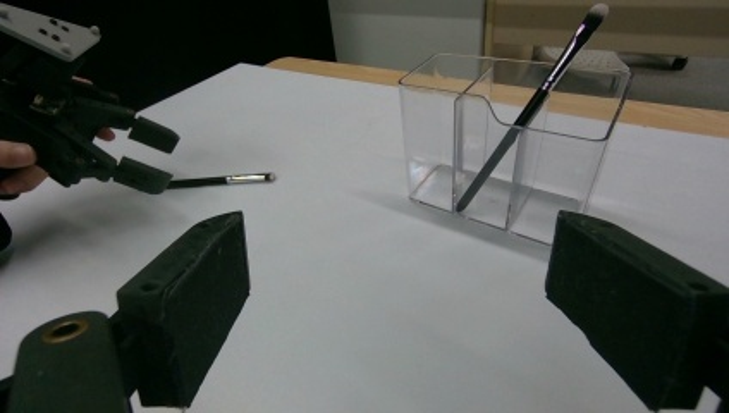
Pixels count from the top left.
* **pixel (552, 329) depth:** 20.8 cm
* **greater camera distance (pixel (518, 110), pixel (523, 336)):** pixel (518, 110)
* **true distance pixel (344, 234) to pixel (542, 190):** 14.2 cm
* **greater camera distance (pixel (542, 190), pixel (709, 93)):** pixel (709, 93)
* **distance camera to pixel (344, 234):** 29.0 cm
* **distance from camera to pixel (580, 145):** 19.9 cm
* **pixel (518, 110) ↔ pixel (552, 329) distance:** 15.3 cm
